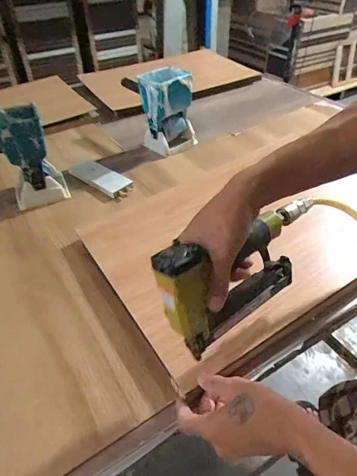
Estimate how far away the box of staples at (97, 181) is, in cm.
79.2
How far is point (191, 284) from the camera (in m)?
0.383
